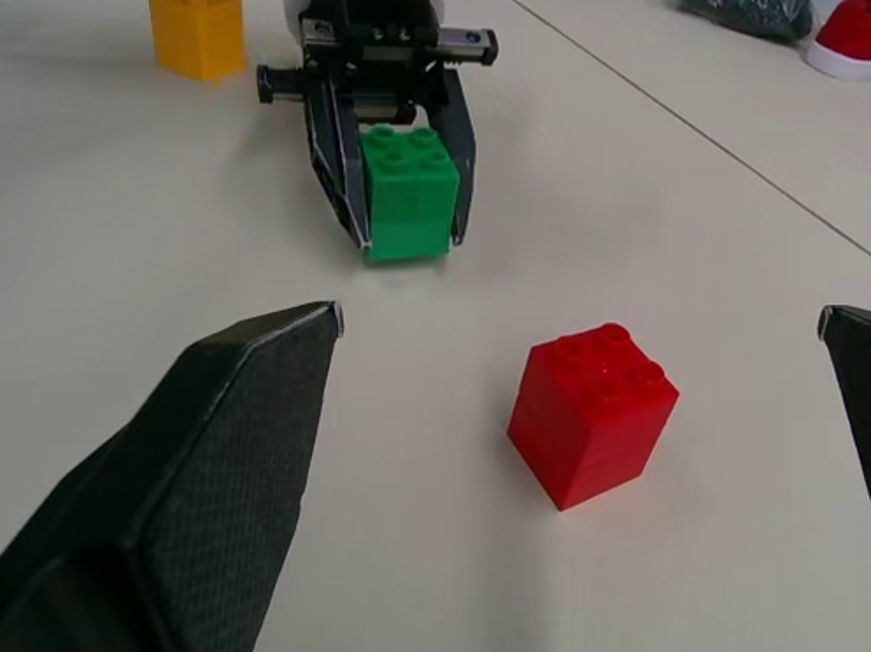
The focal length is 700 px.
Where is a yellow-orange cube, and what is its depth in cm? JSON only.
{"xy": [195, 27], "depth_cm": 32.4}
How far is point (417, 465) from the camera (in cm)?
19.6
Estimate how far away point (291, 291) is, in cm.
24.1
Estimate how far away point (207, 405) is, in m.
0.064
